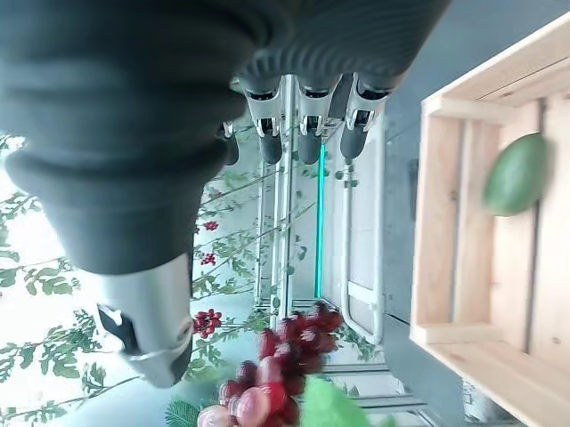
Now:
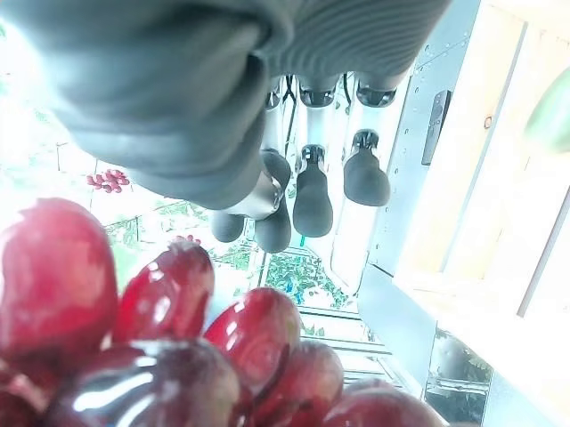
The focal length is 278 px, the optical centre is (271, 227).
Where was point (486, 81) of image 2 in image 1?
[442, 165]
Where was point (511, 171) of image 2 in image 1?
[484, 228]
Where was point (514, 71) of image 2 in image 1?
[463, 154]
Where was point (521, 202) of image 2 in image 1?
[500, 252]
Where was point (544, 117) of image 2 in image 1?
[496, 188]
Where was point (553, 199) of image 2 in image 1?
[524, 249]
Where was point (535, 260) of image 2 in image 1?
[525, 302]
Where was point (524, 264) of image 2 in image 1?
[517, 307]
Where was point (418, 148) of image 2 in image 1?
[404, 205]
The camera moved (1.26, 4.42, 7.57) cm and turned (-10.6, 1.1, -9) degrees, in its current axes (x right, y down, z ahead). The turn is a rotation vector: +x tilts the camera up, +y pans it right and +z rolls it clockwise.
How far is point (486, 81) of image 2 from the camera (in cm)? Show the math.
Same point in image 1: (442, 165)
Lens distortion: small
With the camera's turn undone = (442, 165) rotated by (10.6, -1.1, 9) degrees = (455, 138)
Shift in y = 138 - 81 = 57 px
Pixels from centre = 138 - 227 = -89 px
Depth = (focal length · move down - pixels from centre · move ahead) / shift = (278 · 4.42 - (-89) · 7.57) / 57 = (1228.76 - (-673.73)) / 57 = 1902.49 / 57 = 33.4 cm
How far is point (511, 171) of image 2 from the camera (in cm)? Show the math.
Same point in image 1: (484, 228)
Lens distortion: small
With the camera's turn undone = (484, 228) rotated by (10.6, -1.1, 9) degrees = (478, 210)
Shift in y = 210 - 171 = 39 px
Pixels from centre = 210 - 227 = -17 px
Depth = (focal length · move down - pixels from centre · move ahead) / shift = (278 · 4.42 - (-17) · 7.57) / 39 = (1228.76 - (-128.69)) / 39 = 1357.45 / 39 = 34.8 cm
